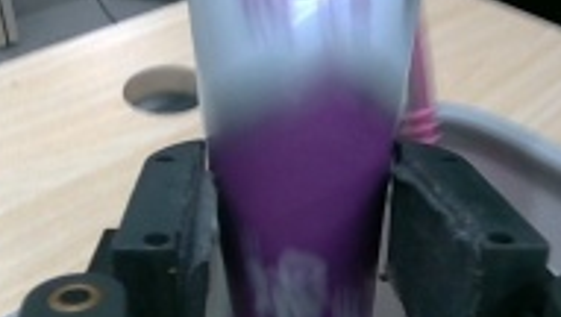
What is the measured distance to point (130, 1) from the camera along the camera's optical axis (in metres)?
1.83

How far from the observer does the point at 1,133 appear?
31.7cm

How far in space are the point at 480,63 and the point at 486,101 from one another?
4.3 centimetres

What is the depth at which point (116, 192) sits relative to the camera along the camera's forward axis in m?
0.29

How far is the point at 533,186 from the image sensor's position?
0.15 m

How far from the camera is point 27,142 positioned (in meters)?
0.31

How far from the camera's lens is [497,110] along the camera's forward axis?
35.8 cm

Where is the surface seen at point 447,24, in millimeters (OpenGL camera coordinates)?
(112, 90, -433)

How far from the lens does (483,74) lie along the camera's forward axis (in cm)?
38.7

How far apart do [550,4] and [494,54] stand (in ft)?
1.74

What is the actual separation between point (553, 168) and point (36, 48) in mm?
1647

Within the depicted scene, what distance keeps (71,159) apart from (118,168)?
2.4cm

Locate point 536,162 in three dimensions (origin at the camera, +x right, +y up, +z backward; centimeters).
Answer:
(5.7, -0.1, -14.5)

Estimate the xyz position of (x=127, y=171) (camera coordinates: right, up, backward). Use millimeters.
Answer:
(-73, -6, -301)

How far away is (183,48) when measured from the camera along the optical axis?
393 mm

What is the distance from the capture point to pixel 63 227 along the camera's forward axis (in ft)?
0.89
